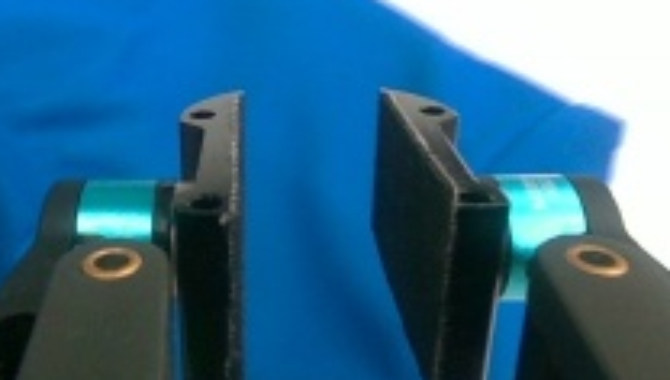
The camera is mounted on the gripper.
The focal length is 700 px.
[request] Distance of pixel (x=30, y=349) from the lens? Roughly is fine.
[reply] 6 centimeters
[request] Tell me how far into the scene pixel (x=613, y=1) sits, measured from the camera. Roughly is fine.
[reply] 26 centimeters
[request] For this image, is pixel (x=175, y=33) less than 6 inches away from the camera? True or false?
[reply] false
